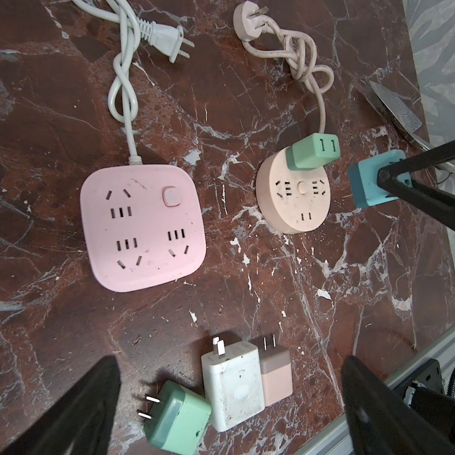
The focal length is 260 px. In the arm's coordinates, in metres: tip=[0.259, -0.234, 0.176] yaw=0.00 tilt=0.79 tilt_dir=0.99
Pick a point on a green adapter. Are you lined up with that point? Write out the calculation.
Green adapter: at (180, 413)
Where the gripper would land, going straight down: (142, 314)
Offset right in the image ~ 0.031 m
Offset up in the image ~ -0.075 m
Image right, in the arm's axes = (cos(yaw), sin(yaw)) = (cos(0.00), sin(0.00)) = (1.000, 0.000)
Image up, in the arm's axes = (-sin(yaw), cos(yaw)) = (0.000, 1.000)
Move = offset right * image right + offset up * image up = 0.031 * (1.000, 0.000) + (-0.075) * (0.000, 1.000) = (0.031, -0.075) m
Target = tip + move = (0.259, -0.234) + (0.031, -0.075) = (0.290, -0.309) m
Length of the move = sqrt(0.031**2 + (-0.075)**2) = 0.081 m
Lined up (within 0.02 m)? 0.081 >= 0.02, so no
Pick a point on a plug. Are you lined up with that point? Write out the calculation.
Plug: at (231, 367)
Where the gripper would land, going straight down: (142, 314)
Offset right in the image ~ 0.078 m
Offset up in the image ~ -0.047 m
Image right, in the arm's axes = (cos(yaw), sin(yaw)) = (cos(0.00), sin(0.00)) = (1.000, 0.000)
Image up, in the arm's axes = (-sin(yaw), cos(yaw)) = (0.000, 1.000)
Move = offset right * image right + offset up * image up = 0.078 * (1.000, 0.000) + (-0.047) * (0.000, 1.000) = (0.078, -0.047) m
Target = tip + move = (0.259, -0.234) + (0.078, -0.047) = (0.337, -0.281) m
Length of the move = sqrt(0.078**2 + (-0.047)**2) = 0.091 m
Lined up (within 0.02 m)? 0.091 >= 0.02, so no
